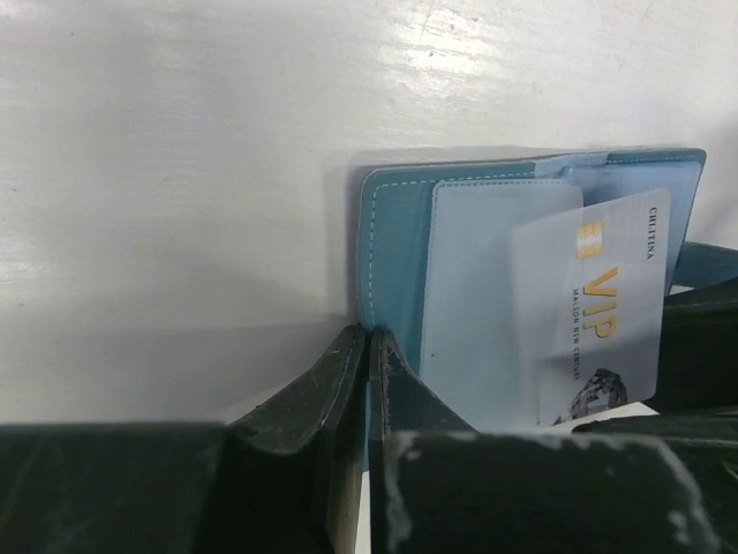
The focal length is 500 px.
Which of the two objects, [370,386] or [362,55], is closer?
[370,386]

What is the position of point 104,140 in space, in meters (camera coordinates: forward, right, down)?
(0.105, -0.054, -0.028)

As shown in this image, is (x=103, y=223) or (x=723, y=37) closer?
(x=103, y=223)

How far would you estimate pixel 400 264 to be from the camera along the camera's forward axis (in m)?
0.145

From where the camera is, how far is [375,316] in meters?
0.148

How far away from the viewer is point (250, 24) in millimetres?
110

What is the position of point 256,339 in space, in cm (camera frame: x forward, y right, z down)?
(13.7, -3.0, 1.7)

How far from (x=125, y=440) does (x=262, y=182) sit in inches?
3.76

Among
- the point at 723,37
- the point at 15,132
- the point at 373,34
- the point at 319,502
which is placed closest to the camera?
the point at 319,502

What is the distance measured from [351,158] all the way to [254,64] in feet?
0.108

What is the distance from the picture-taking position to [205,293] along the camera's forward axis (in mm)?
126

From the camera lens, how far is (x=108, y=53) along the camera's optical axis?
0.100 m

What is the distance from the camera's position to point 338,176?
132 mm

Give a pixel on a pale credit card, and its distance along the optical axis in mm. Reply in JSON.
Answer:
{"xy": [599, 302], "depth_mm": 166}

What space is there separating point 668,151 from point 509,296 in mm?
92

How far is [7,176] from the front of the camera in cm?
9.9

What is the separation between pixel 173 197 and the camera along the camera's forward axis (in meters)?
0.115

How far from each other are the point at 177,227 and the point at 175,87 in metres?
0.031
